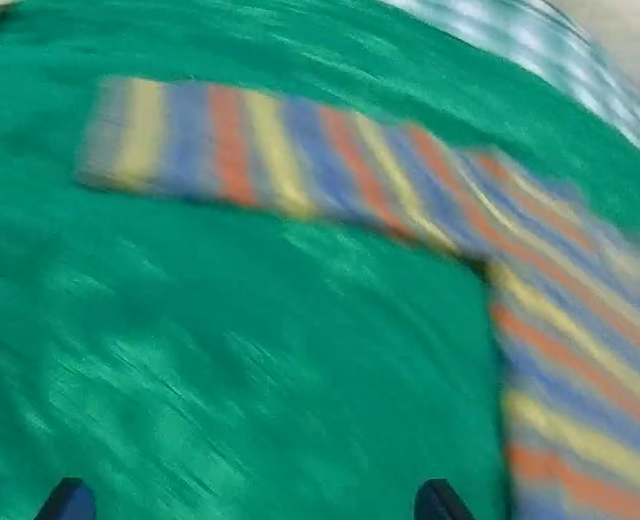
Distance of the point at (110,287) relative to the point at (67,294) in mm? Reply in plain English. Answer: I'd say 17 mm.
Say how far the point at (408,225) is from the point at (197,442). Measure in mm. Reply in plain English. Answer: They're about 164 mm apart.
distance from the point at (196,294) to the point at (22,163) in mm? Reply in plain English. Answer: I'd say 120 mm.
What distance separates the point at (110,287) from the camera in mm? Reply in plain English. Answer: It's roughly 170 mm from the lens.
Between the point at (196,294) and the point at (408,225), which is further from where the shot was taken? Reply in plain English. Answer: Looks like the point at (408,225).
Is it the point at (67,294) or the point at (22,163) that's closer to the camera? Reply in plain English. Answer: Going with the point at (67,294).
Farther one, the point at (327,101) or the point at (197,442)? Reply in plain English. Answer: The point at (327,101) is farther.
